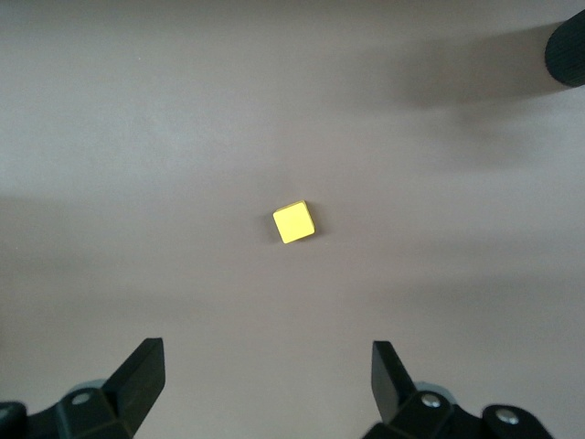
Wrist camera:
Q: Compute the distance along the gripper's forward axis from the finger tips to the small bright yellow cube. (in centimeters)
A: approx. 36.9 cm
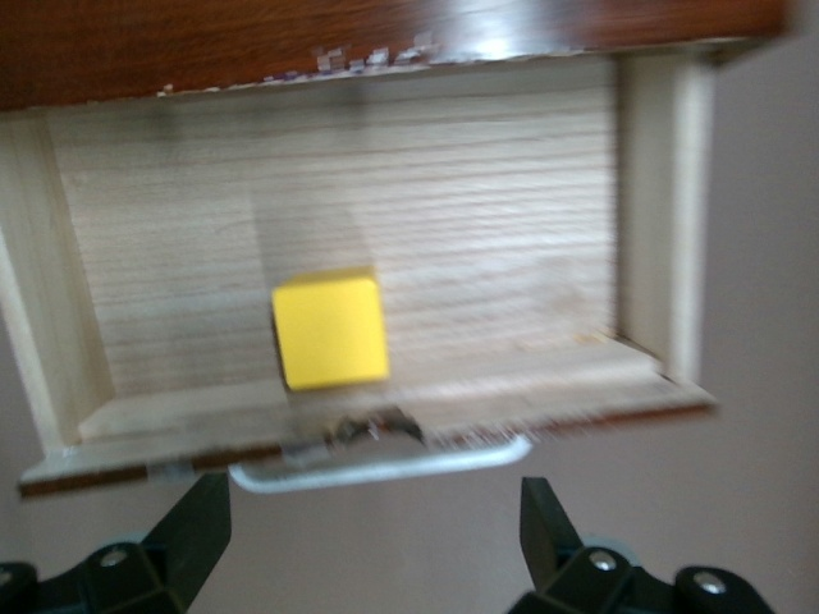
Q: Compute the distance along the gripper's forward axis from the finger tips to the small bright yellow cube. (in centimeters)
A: approx. 7.5 cm
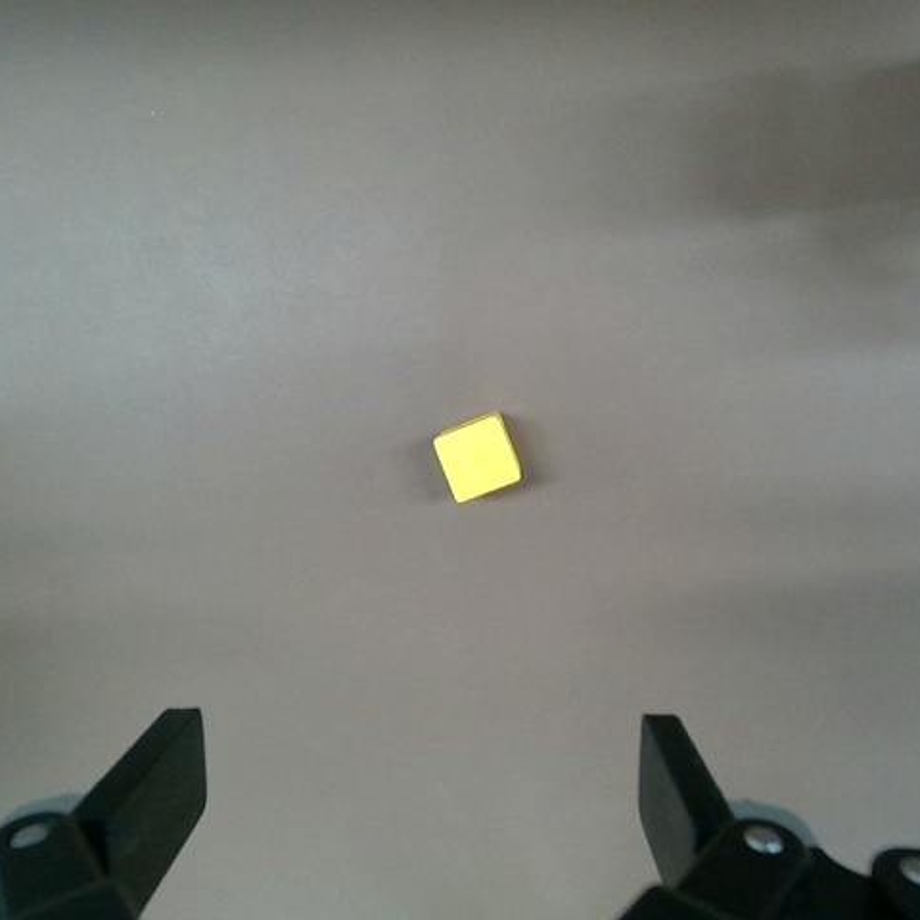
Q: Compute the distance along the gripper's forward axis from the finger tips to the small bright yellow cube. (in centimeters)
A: approx. 36.8 cm
